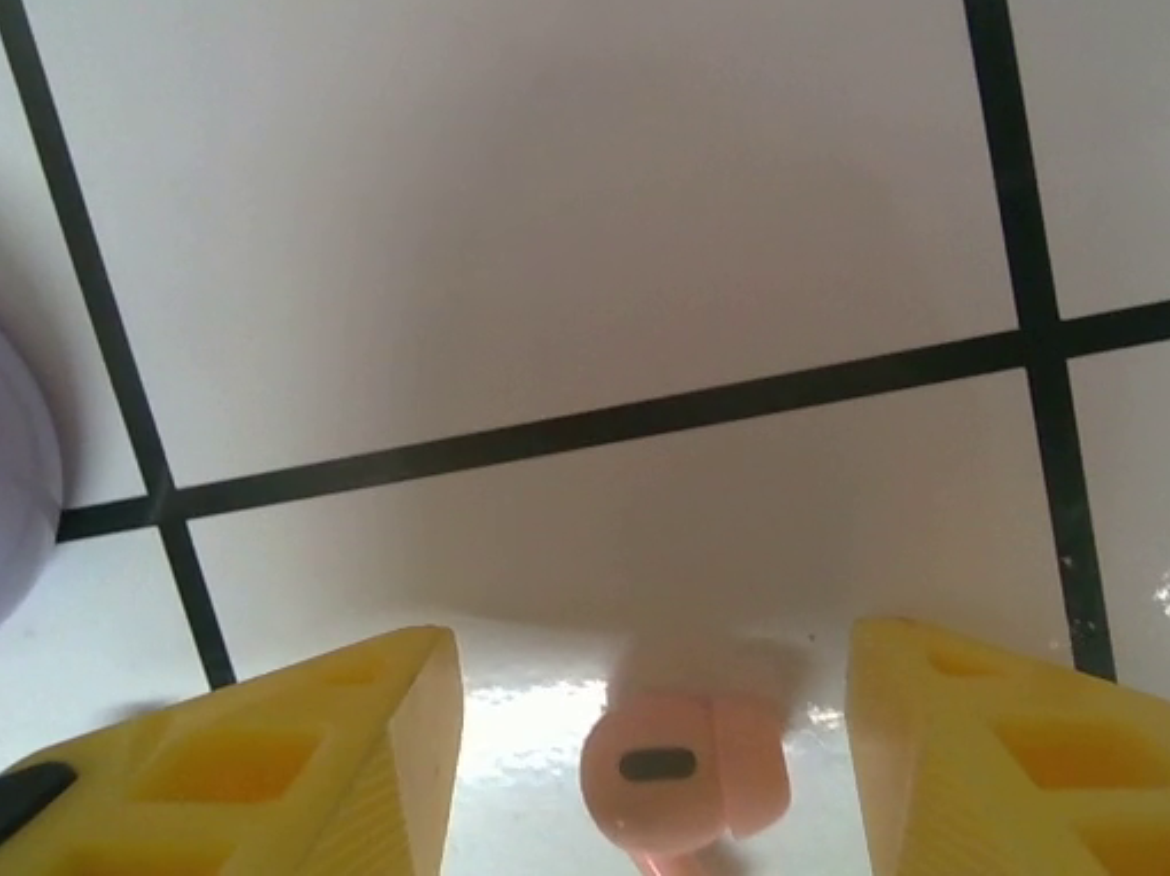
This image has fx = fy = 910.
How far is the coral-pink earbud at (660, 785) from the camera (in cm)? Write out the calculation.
Actual size ≈ 2.1 cm
Opposite edges: (583, 785), (788, 785)
Size in the image = 788 - 583 = 205 px
Distance from the camera = focal length * actual size / size in the image = 910 * 2.1 / 205 = 9.3 cm
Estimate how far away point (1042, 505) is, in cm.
9.2
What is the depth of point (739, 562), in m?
0.10
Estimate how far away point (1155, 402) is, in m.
0.09
